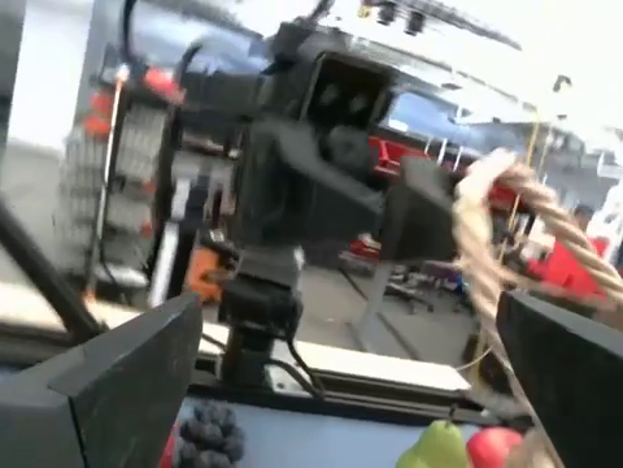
camera to the point at (322, 105) longer than camera to the point at (29, 303)? True or false?
Answer: false
Which is nearest the camera out of the point at (299, 37) and the point at (26, 399)? Tell me briefly.
Answer: The point at (26, 399), it seems.
What's the distance from my viewpoint to the point at (426, 434)? Roughly is fine. Tell me briefly.
Answer: Looks like 38 cm.
closest to cam between the point at (131, 138) and the point at (117, 403)? Answer in a sentence.
Answer: The nearer one is the point at (117, 403).
Please determine how far apart the point at (322, 105) and the point at (26, 399) are. Roughly is fine. Answer in a sentence.
Answer: I'd say 22 cm.
What's the length of the vector from the point at (29, 303) to the point at (131, 138)? Roughly is fine. Tell me briefly.
Answer: Approximately 195 cm.
